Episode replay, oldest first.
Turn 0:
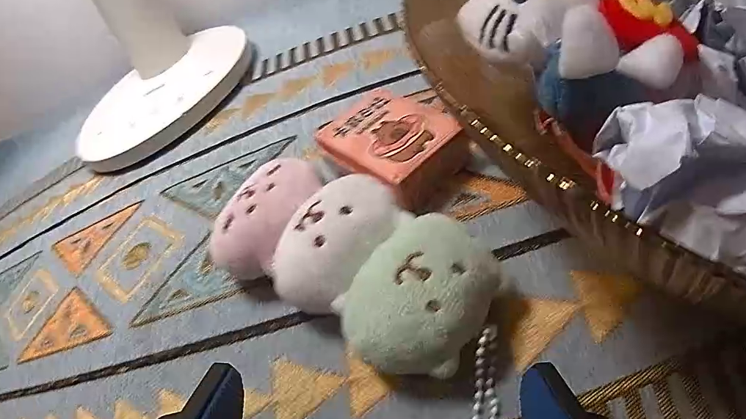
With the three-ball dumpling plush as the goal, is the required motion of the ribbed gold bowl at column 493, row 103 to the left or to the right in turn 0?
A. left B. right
A
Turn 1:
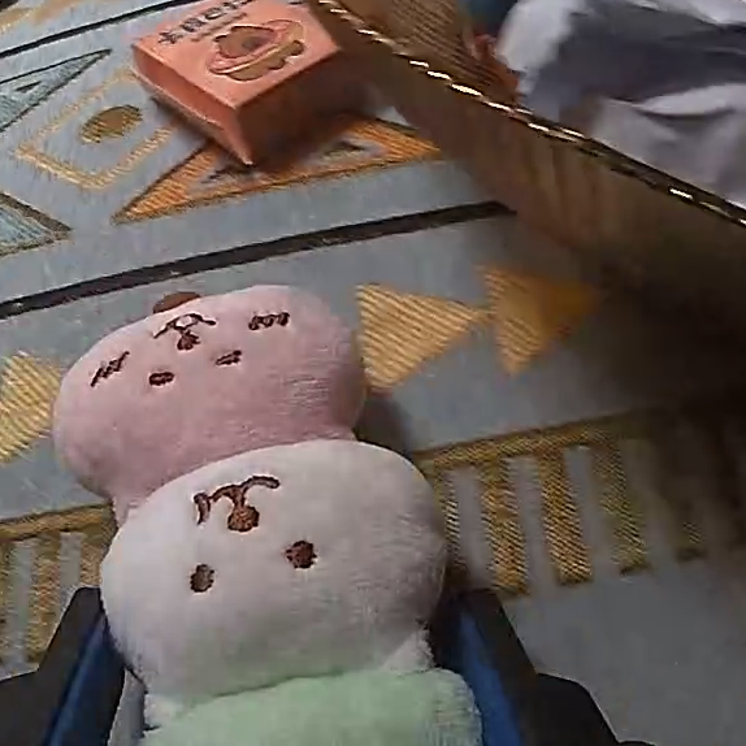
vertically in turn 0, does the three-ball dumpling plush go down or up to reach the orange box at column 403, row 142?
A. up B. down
A
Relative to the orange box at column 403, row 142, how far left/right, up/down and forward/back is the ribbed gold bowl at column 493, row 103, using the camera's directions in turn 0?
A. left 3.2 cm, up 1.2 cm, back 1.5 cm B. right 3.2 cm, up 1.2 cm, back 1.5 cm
B
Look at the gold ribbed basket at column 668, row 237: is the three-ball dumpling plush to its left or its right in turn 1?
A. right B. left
B
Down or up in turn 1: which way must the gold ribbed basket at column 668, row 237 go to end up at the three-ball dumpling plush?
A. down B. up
A
